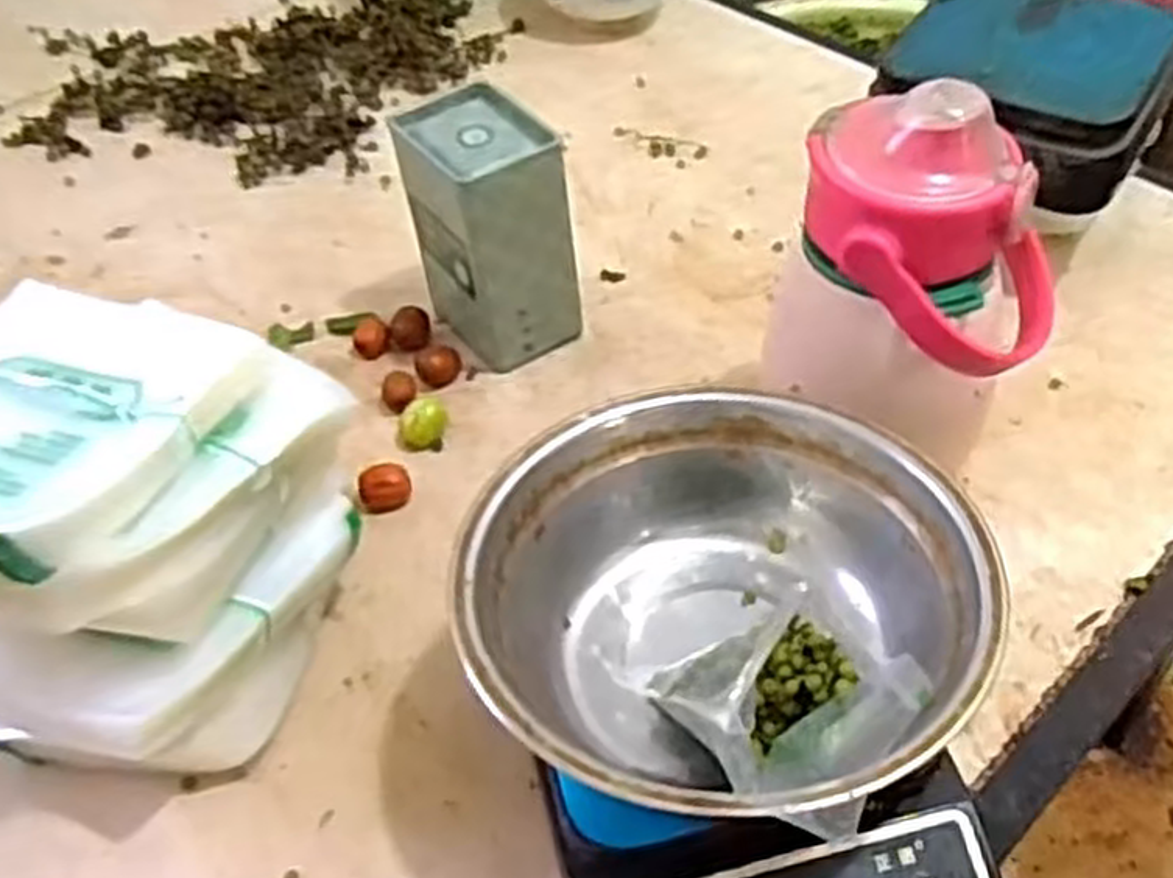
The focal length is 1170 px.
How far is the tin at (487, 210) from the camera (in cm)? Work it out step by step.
Endpoints: (465, 86), (531, 363)
True span ≈ 15.2 cm
Span in pixels = √((531 − 465)² + (363 − 86)²) = 285 px
Distance = focal length × true span / span in pixels = 1170 × 15.2 / 285 = 62.4 cm
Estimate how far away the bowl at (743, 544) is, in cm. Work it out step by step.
Endpoints: (449, 604), (1010, 604)
True span ≈ 20.9 cm
Span in pixels = 1010 − 449 = 561 px
Distance = focal length × true span / span in pixels = 1170 × 20.9 / 561 = 43.6 cm
